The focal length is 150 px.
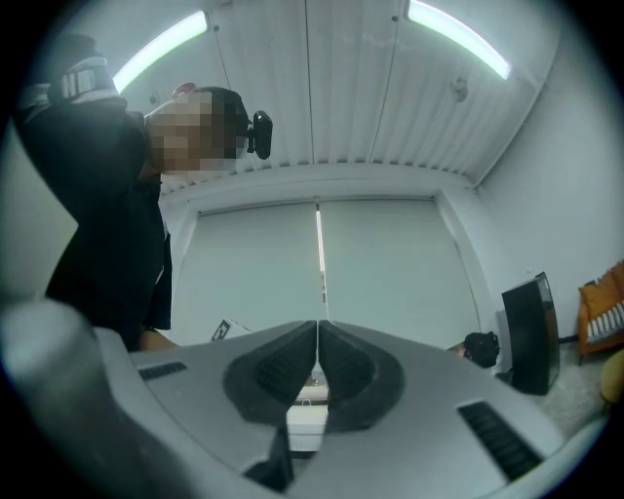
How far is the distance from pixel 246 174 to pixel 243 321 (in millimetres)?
1507

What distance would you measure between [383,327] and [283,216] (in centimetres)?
165.4

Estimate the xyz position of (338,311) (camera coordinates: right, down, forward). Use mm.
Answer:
(193, 604, 1340)

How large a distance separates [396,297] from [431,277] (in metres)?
0.531

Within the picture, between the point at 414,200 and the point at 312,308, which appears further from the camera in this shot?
the point at 414,200

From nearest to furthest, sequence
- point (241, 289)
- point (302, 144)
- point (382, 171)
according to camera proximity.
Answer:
point (241, 289) < point (302, 144) < point (382, 171)

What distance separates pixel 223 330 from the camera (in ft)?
0.789

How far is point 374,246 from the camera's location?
1.641 metres

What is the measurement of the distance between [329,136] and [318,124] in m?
0.193

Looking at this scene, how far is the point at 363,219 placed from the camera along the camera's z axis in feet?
5.777

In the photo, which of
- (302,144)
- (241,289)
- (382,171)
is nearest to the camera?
(241,289)

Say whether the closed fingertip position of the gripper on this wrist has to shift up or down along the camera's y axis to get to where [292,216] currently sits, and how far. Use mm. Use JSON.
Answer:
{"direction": "up", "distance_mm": 439}

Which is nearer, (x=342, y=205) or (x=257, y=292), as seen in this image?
(x=257, y=292)

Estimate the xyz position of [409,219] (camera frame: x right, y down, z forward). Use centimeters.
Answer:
(120.2, -37.3, 175.3)

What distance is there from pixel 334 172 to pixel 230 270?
1.552m

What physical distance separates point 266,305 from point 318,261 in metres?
0.676

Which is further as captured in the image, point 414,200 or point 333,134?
point 414,200

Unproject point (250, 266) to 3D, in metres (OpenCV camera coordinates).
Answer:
(-0.666, 0.180, 1.359)

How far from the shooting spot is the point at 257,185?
1.564 metres

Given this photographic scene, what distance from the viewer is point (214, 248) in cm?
134.2

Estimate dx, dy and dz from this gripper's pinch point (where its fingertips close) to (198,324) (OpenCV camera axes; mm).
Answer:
(-938, 546, 793)

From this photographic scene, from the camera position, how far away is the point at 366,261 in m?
1.571

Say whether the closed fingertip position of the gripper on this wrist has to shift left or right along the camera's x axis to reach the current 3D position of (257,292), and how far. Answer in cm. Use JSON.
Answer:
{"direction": "left", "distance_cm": 53.5}

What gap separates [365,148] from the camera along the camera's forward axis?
1.538 meters

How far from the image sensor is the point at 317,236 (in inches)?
66.13

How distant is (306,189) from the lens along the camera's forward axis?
1.642 metres

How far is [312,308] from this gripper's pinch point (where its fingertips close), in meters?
1.304
